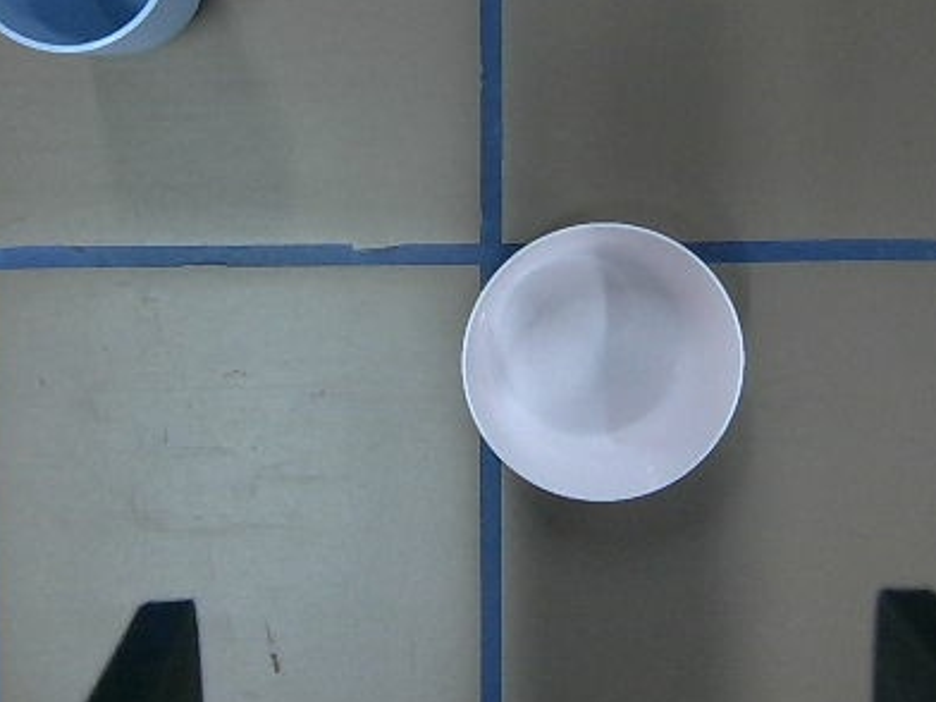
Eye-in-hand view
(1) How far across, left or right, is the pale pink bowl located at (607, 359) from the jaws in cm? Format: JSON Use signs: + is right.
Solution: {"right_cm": 6.0}
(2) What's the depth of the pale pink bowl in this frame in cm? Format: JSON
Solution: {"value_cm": 50.8}
